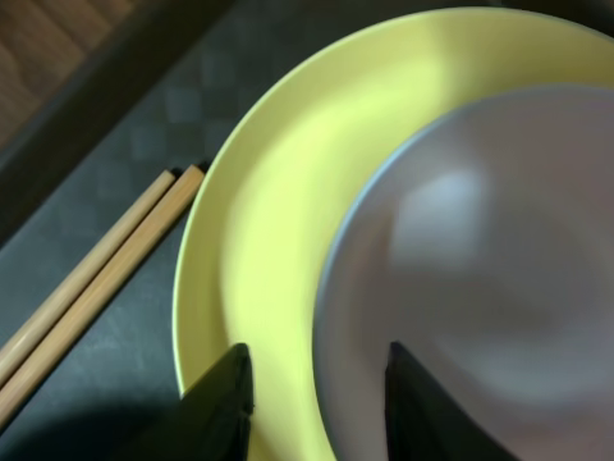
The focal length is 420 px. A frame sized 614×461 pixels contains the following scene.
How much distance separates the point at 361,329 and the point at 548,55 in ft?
0.356

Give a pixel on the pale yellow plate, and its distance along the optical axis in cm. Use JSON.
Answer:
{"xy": [255, 192], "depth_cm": 13.5}

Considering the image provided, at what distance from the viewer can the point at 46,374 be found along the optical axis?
0.136 m

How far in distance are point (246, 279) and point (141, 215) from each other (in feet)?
0.134

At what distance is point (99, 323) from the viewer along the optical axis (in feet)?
0.456

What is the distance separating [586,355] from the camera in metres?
0.136

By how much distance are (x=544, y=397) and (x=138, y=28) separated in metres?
0.185

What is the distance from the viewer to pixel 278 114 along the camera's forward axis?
0.129m

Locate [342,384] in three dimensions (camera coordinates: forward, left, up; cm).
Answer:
(12.7, -1.1, -4.7)

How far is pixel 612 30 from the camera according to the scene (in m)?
0.149

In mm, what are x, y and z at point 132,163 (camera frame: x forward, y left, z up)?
(140, 59, 23)

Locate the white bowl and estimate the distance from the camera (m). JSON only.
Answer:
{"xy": [522, 258], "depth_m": 0.138}

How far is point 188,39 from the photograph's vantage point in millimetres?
143

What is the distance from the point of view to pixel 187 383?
0.121 m

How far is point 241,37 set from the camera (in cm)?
14.4

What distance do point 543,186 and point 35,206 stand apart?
0.554 ft
